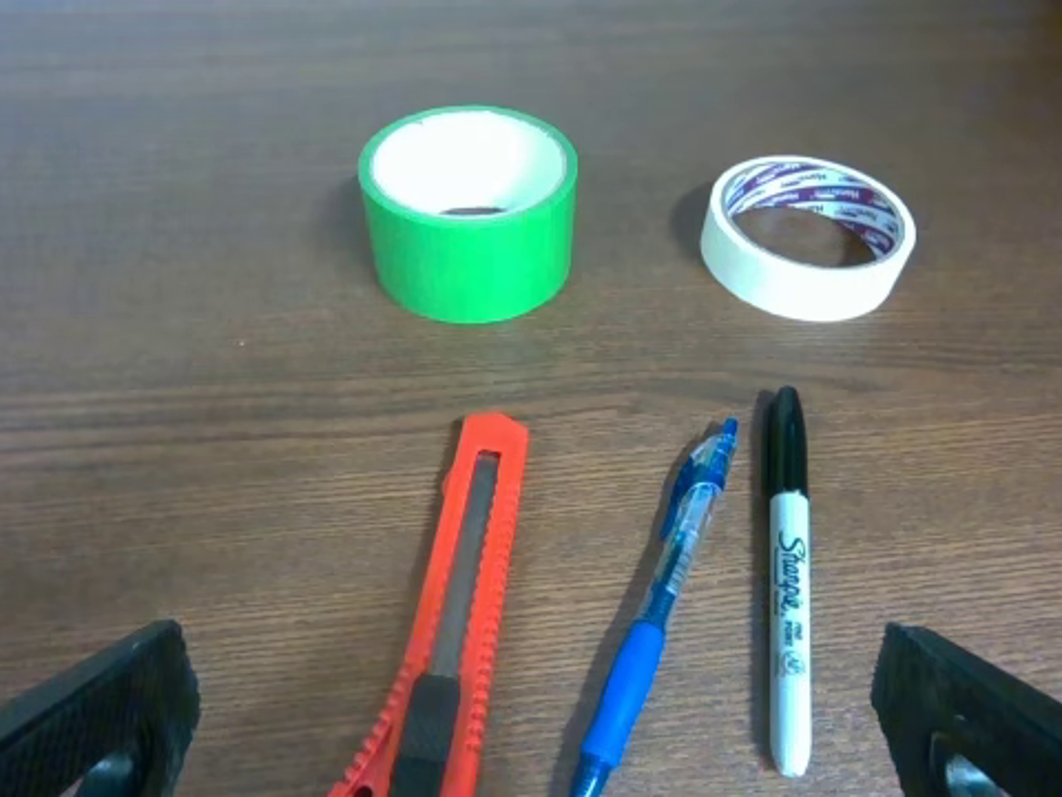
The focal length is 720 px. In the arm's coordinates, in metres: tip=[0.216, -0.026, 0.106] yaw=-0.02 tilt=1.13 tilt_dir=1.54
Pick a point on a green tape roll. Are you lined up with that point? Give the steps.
Green tape roll: at (470, 164)
Spot straight below the gripper: below the picture
Error right in the picture ≈ -0.033 m
Error up in the picture ≈ 0.264 m
Picture right, in the arm's axes = (cos(yaw), sin(yaw)) = (cos(-0.02), sin(-0.02)) = (1.000, -0.020)
Picture up, in the arm's axes = (-sin(yaw), cos(yaw)) = (0.020, 1.000)
Move = error right × picture right + error up × picture up = -0.033 × (1.000, -0.020) + 0.264 × (0.020, 1.000) = (-0.028, 0.265) m
Goal = tip + move = (0.216, -0.026) + (-0.028, 0.265) = (0.188, 0.239) m
Length of the move = √((-0.028)² + 0.265²) = 0.266 m
Lined up (within 0.02 m)? 0.266 ≥ 0.02, so no
